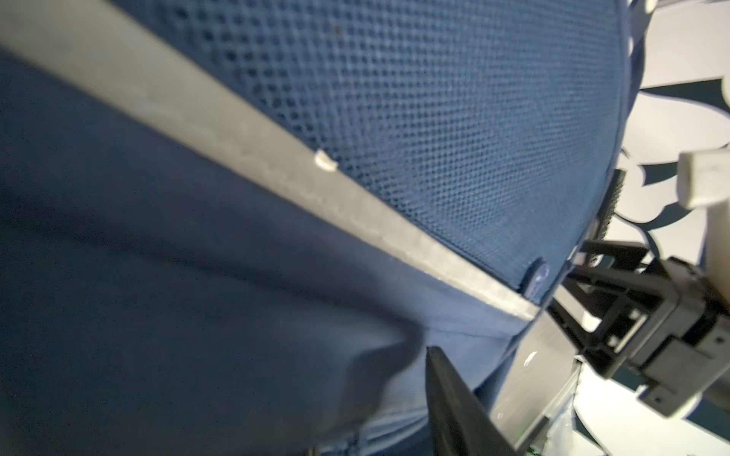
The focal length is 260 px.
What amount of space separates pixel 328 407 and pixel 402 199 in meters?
0.07

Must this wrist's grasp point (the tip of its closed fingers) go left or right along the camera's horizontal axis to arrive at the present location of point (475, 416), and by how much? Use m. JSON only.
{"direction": "right", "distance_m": 0.028}

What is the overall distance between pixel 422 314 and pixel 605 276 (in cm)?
19.5

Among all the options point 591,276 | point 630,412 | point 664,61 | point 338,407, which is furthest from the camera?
point 630,412

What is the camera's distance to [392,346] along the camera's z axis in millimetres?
89

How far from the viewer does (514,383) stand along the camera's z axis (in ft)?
1.19

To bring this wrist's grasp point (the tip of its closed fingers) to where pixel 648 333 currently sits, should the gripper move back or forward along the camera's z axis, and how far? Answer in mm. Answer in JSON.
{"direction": "forward", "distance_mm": 63}

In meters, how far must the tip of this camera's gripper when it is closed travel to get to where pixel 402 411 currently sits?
0.03

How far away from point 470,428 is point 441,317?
0.04 m

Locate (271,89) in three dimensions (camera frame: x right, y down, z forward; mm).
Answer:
(-17, -21, 44)

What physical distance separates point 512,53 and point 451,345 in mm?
102

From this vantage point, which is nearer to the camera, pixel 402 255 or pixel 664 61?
pixel 402 255

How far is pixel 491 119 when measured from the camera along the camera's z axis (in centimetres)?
7.0

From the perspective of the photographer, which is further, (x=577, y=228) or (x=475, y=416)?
(x=577, y=228)

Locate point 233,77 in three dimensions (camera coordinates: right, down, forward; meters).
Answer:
(-0.023, -0.022, 0.043)

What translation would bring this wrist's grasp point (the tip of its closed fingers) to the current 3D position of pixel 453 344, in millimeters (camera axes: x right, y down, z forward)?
(37, 0, 19)

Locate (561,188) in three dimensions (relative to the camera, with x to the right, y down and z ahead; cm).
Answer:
(8.4, -1.3, 11.3)

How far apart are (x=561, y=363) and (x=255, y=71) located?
0.67 meters

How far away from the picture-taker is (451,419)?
73 mm

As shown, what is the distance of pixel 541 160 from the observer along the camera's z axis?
3.65 inches

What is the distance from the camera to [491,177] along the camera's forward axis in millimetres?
80

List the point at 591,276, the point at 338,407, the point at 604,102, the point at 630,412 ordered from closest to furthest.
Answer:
the point at 338,407 < the point at 604,102 < the point at 591,276 < the point at 630,412

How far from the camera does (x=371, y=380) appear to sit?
8.9 cm

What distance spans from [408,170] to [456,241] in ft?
0.12

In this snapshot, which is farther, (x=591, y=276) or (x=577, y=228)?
(x=591, y=276)

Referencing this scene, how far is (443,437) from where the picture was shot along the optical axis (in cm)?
7.7

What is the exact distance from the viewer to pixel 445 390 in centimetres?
7.7
